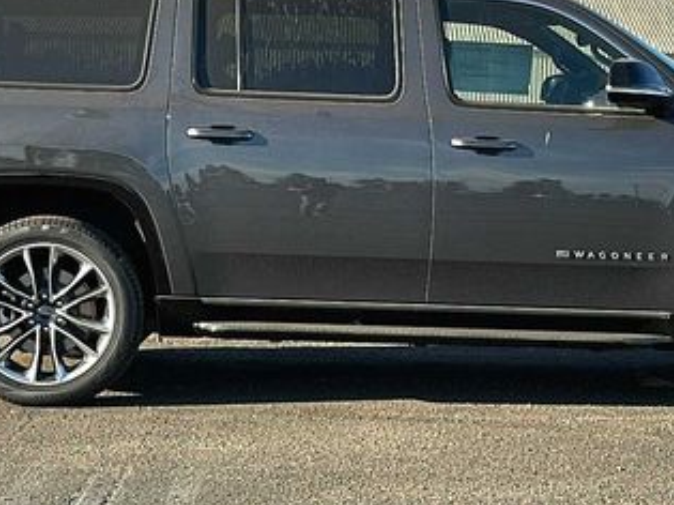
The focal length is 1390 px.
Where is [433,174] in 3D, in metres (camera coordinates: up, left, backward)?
(0.34, -0.42, -6.09)

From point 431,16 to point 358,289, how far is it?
50.7 inches

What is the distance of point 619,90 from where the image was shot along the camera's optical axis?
19.7ft

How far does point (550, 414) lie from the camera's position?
6.26 metres

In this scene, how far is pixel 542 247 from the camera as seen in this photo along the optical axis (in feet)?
20.0

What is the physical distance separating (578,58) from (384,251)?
126 centimetres

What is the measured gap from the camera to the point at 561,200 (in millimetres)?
6080

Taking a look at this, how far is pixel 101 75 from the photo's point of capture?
6263 mm

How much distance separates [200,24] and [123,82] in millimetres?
434

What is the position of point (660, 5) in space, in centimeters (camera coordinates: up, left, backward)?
(779, -1020, -4326)

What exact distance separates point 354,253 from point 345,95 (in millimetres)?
711

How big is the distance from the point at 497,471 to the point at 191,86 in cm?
221

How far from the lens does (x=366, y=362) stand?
24.6ft

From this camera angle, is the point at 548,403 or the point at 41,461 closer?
the point at 41,461

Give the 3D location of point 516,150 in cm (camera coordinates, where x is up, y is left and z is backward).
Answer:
(45, -79, -610)

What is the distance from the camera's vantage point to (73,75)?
6.27 m

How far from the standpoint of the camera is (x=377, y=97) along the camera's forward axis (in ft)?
20.3

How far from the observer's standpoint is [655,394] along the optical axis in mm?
6744

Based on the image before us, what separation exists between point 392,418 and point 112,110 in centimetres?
184
